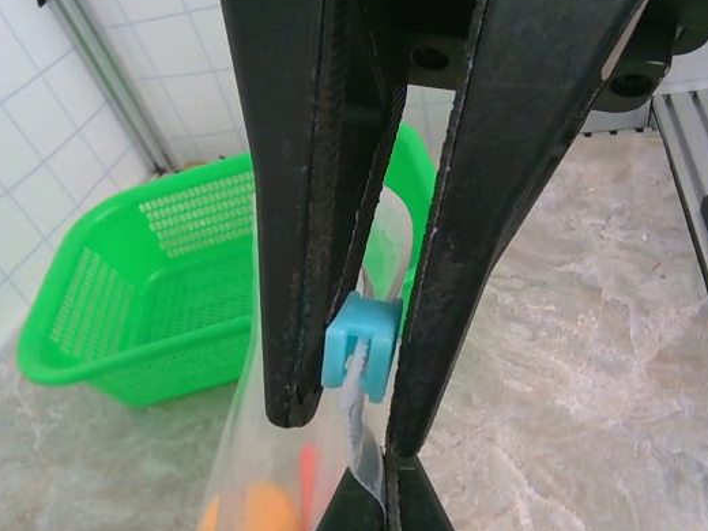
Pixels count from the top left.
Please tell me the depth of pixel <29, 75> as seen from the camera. 697 mm
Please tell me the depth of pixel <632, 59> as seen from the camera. 95 mm
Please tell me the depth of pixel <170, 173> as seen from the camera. 893 mm
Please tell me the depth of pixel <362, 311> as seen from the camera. 79 mm
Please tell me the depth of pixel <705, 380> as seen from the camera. 369 mm
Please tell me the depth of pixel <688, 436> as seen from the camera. 343 mm
